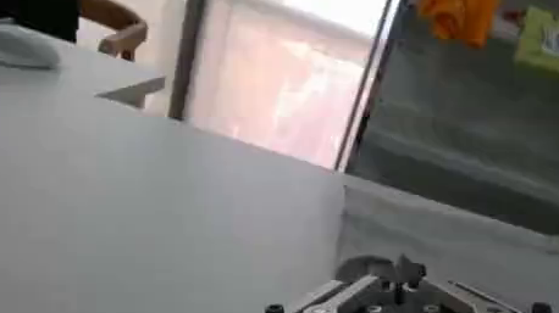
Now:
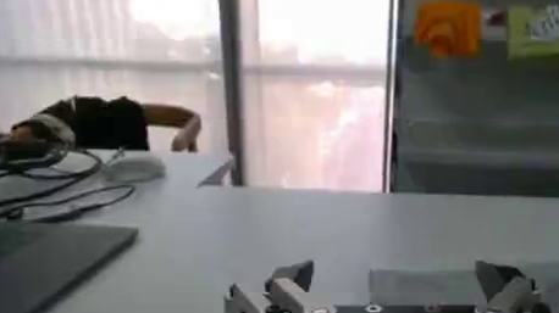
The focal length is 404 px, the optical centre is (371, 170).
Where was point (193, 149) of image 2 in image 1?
[129, 58]
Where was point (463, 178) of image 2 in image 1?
[422, 178]
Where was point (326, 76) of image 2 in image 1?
[306, 28]
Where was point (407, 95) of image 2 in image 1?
[388, 75]
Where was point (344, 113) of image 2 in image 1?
[315, 74]
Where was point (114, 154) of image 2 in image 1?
out of view
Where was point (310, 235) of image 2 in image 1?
[229, 204]
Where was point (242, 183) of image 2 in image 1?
[180, 118]
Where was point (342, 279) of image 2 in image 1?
[255, 287]
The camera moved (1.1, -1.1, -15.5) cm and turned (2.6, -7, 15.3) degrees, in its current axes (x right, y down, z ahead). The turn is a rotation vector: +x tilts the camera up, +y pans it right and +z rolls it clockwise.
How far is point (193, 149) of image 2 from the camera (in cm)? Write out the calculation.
In image 1: (129, 58)
Lens distortion: small
Without the rotation = (129, 58) rotated by (-2.6, 7, -15.3) degrees = (176, 140)
Disparity in x = 176 − 193 = -17 px
Pixels from centre = 176 − 371 = -195 px
Depth = (focal length × move right − pixels from centre × move ahead) / disparity = (404 × 1.1 − (-195) × (-15.5)) / (-17) = (444.4 − 3022.5) / (-17) = -2578.1 / (-17) = 151.7 cm
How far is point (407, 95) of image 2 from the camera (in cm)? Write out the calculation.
In image 1: (388, 75)
Lens distortion: small
Without the rotation = (388, 75) rotated by (-2.6, 7, -15.3) degrees = (414, 86)
Disparity in y = 86 − 95 = -9 px, too small to triangulate
Estimated depth ≈ 152.9 cm
